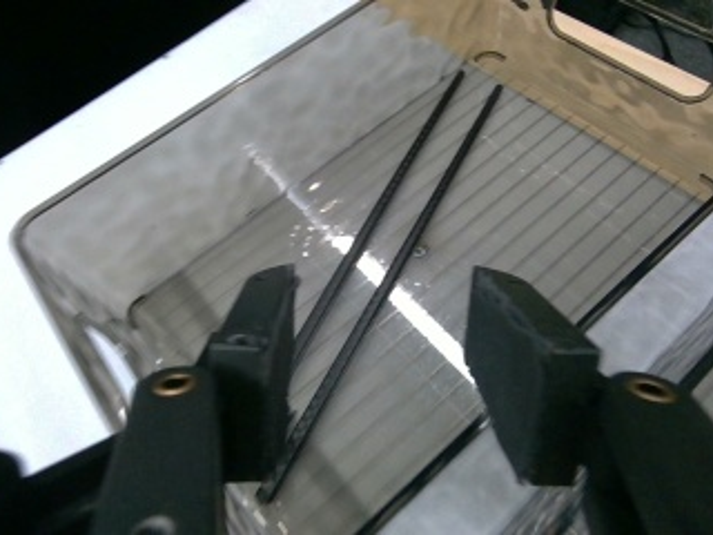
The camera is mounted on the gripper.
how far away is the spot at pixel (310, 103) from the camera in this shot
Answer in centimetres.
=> 22.6
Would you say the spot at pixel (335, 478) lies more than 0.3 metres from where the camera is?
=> No
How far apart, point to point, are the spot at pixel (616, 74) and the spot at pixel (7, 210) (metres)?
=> 0.336
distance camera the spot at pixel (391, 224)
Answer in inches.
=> 9.4
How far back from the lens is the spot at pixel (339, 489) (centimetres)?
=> 18.7
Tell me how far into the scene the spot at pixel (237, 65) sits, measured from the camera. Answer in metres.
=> 0.308
